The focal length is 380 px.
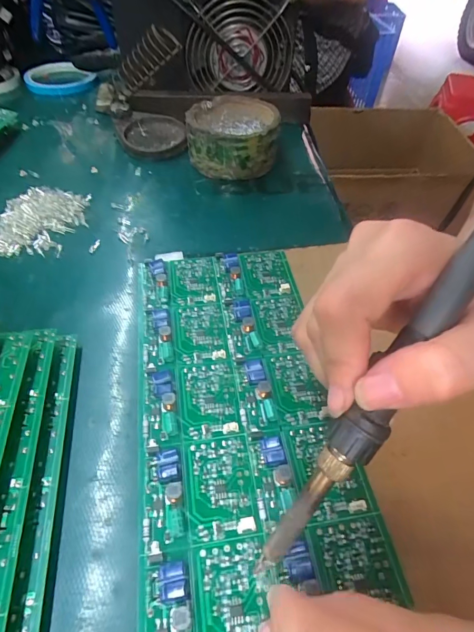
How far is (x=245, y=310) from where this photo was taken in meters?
0.242

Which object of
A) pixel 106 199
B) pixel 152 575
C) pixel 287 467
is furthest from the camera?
pixel 106 199

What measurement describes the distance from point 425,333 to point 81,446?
0.175 metres

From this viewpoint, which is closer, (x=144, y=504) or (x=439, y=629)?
(x=439, y=629)

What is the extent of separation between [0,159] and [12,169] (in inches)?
0.70

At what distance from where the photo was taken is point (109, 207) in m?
0.334

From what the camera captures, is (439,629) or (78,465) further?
(78,465)

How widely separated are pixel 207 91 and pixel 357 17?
2.383 ft

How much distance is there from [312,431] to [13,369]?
0.157 m

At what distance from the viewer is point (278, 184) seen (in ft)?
1.212

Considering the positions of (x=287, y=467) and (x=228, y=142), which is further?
(x=228, y=142)

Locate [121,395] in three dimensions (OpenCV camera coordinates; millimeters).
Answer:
(-67, 46, 223)

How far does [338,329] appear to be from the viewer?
0.132m

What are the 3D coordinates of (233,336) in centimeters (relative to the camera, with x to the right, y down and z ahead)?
(-0.2, 1.3, 23.7)

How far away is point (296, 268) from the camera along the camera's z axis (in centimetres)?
29.7

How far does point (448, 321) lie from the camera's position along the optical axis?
13.7 cm

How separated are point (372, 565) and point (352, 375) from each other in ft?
0.293

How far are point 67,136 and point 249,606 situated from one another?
434 mm

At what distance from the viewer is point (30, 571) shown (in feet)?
0.523

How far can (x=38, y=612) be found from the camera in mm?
151

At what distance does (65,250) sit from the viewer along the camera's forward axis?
0.974ft

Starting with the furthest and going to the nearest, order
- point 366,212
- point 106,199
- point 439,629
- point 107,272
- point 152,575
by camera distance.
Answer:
point 366,212 → point 106,199 → point 107,272 → point 152,575 → point 439,629

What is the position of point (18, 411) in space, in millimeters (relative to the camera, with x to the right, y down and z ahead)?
(-110, 48, 193)
